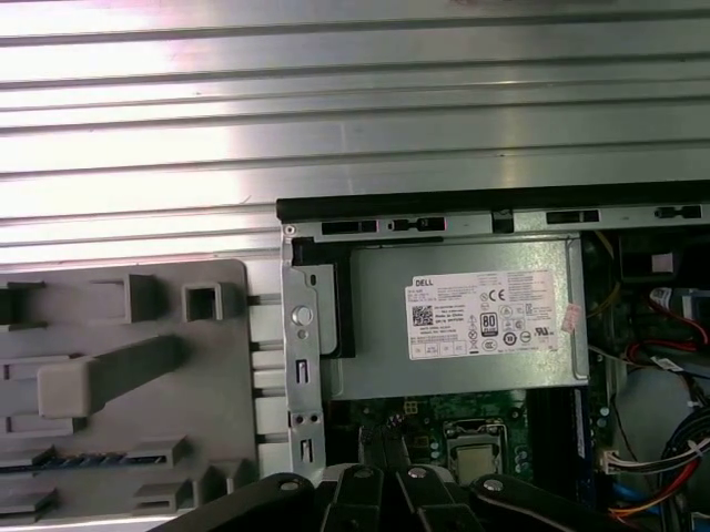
Compute the depth of pixel <617, 85> in camera coordinates. (in inches) A rough figure will do. Answer: 15 in.
Quick check: how far is the holder tray at <122, 321> from the ram at <83, 459> (inches)? A rough figure will do. Answer: 5 in.
Estimate how far from the lens pixel <120, 440> is. (in inches) A rough figure will do. Answer: 14 in.
The holder tray at <122, 321> nearer to the lens than pixel <686, 123>? Answer: Yep.
